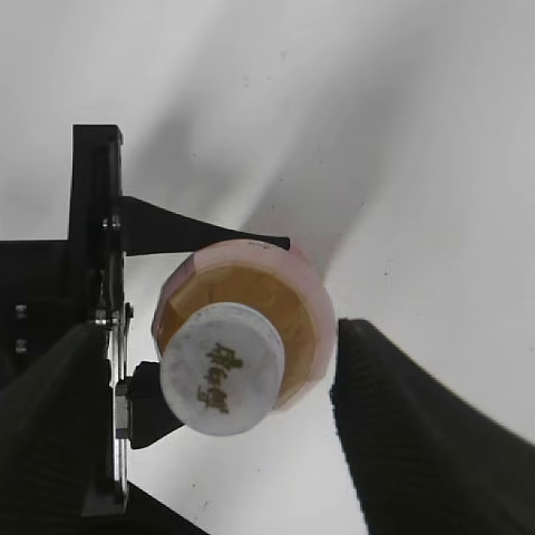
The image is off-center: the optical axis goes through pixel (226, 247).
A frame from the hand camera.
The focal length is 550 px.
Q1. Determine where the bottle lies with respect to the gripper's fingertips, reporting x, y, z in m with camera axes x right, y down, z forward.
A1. (0.005, -0.007, 0.011)

